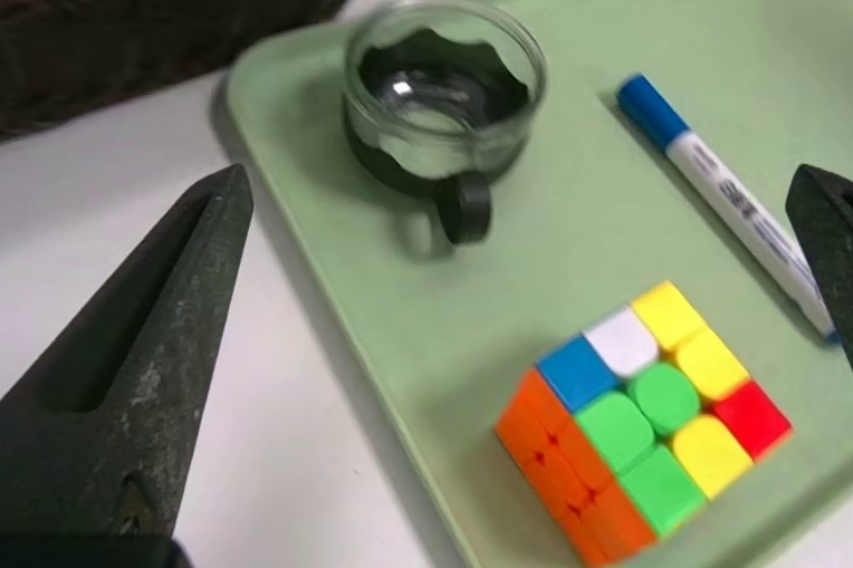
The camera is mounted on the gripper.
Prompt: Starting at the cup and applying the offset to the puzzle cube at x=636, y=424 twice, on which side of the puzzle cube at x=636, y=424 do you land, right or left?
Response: Right

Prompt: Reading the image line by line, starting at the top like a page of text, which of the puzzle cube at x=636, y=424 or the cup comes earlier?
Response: The cup

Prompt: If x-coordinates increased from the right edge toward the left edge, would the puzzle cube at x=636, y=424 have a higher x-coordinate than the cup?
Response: No

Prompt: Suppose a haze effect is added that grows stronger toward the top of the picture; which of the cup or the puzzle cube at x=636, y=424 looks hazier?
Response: The cup

